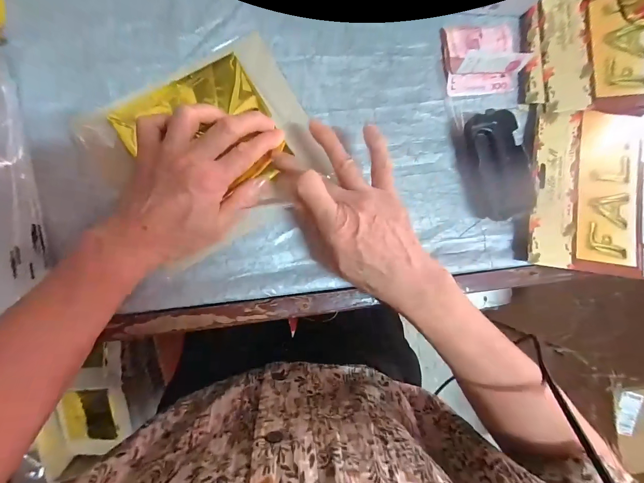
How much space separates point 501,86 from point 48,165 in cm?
45.8

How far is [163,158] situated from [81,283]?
4.50 inches

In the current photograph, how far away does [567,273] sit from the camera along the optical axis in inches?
12.98

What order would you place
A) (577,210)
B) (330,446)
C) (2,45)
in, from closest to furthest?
(330,446) < (2,45) < (577,210)

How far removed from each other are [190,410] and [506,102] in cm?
46.0

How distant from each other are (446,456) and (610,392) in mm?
726

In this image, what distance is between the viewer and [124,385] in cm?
66.2

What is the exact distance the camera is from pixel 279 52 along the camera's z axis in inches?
11.76

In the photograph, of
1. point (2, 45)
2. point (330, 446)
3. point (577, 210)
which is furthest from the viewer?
point (577, 210)

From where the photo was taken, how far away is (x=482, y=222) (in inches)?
12.90

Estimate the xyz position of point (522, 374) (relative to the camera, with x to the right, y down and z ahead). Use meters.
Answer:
(0.175, 0.116, 0.259)

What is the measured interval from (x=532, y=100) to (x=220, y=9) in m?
0.340

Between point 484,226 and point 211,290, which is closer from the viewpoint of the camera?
point 211,290

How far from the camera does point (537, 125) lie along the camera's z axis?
32.9 centimetres

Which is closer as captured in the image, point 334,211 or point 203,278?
point 334,211

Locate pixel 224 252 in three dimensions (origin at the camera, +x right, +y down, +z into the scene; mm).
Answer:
(-95, 10, 291)

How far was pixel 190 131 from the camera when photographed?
256 millimetres

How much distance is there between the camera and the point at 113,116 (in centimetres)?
27.4

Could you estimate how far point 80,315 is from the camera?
22.0 centimetres

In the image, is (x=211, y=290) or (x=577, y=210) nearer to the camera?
(x=211, y=290)

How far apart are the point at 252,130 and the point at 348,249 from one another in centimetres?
14.3

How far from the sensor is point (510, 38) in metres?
0.328

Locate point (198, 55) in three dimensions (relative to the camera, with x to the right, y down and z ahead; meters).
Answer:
(-0.120, -0.181, 0.290)
